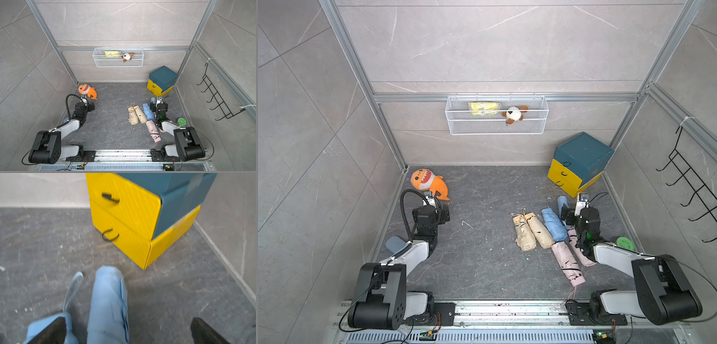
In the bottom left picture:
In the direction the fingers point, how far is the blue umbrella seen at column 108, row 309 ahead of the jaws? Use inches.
2.0 in

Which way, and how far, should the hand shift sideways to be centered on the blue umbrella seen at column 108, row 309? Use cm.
2.8 cm left

